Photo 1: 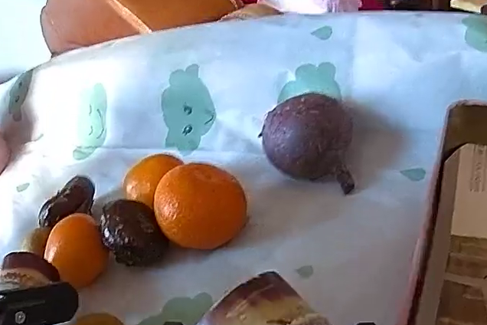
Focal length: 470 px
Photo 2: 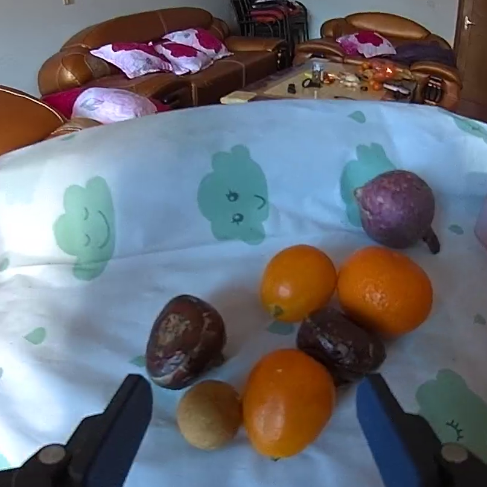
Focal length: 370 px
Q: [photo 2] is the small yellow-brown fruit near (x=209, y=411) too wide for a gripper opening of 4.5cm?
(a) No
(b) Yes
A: (a) No
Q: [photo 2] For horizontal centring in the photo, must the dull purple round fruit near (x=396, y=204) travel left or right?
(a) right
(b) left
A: (b) left
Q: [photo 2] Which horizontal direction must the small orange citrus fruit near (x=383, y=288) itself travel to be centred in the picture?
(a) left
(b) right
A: (a) left
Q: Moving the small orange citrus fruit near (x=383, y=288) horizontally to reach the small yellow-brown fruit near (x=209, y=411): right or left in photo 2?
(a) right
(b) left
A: (b) left
